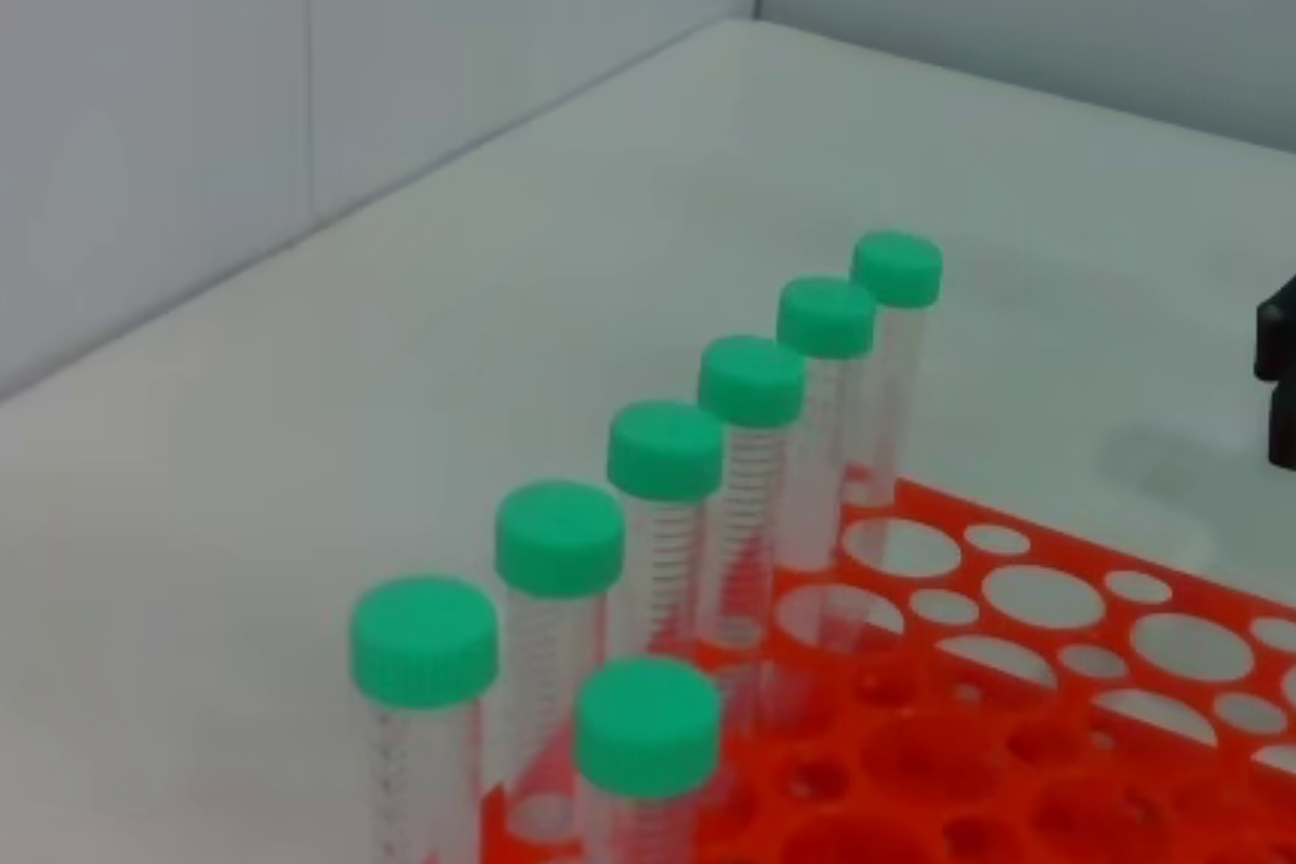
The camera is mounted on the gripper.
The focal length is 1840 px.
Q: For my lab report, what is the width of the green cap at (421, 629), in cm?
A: 2.0 cm.
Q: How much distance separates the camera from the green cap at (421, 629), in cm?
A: 26.8 cm.
